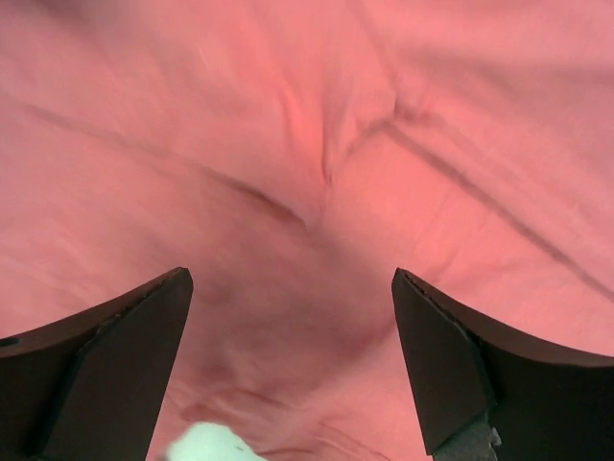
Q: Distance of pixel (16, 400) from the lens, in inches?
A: 2.4 in
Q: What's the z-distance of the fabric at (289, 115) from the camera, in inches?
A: 8.1 in
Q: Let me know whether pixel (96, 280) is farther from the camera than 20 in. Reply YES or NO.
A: NO
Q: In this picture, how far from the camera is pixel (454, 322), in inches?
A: 3.6 in
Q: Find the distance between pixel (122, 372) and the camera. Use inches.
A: 3.7 in
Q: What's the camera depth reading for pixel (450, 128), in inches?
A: 8.1 in
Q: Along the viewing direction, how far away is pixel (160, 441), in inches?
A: 10.0 in
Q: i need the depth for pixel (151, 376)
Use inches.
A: 4.4 in
